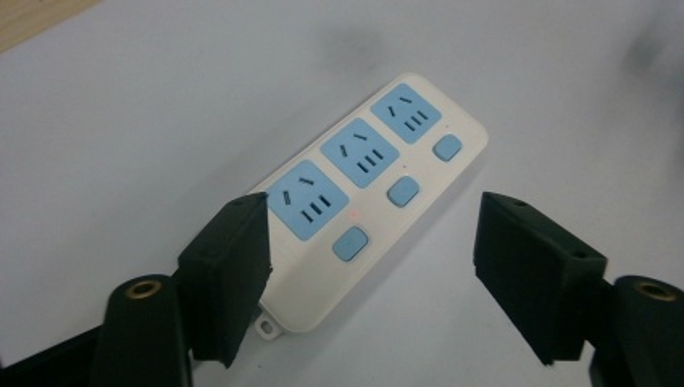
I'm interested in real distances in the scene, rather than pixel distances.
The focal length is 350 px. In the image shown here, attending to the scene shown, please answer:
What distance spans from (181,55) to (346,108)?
120 mm

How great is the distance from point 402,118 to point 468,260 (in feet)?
0.31

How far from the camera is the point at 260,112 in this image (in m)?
0.23

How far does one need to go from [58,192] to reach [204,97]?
0.326ft

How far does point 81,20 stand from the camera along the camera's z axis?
0.24m

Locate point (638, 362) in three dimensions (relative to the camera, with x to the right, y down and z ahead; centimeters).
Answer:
(4.4, 2.5, 5.2)

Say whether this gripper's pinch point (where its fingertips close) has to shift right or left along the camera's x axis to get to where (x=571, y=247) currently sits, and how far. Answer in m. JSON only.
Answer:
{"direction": "right", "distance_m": 0.037}

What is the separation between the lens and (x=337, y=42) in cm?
26.7

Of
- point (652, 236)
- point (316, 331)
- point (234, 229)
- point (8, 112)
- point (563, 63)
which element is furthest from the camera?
point (563, 63)

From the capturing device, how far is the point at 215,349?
7.0cm

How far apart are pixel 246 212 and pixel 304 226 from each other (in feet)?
0.29

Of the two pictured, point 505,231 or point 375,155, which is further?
point 375,155

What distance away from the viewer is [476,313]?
200mm

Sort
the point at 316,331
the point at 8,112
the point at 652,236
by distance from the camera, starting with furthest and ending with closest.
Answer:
the point at 652,236 → the point at 8,112 → the point at 316,331

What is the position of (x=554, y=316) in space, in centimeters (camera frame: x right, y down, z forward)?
(4.3, 2.5, 7.1)

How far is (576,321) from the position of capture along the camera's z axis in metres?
0.07

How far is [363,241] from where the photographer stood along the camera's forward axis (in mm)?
177

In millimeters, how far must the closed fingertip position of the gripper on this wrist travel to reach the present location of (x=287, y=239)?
70

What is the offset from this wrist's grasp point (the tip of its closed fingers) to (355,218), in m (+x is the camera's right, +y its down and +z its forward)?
(-0.003, 0.005, 0.067)

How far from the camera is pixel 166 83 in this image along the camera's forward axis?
231 mm

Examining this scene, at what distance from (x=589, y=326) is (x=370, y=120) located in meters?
0.16

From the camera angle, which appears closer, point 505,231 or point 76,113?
point 505,231

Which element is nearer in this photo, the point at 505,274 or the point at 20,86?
the point at 505,274

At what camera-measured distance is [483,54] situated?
0.28 meters

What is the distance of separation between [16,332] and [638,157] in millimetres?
406

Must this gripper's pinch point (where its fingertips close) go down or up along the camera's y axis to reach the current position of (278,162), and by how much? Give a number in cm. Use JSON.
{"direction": "up", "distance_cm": 2.7}

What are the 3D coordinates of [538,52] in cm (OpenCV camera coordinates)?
(16.7, -12.0, 29.6)
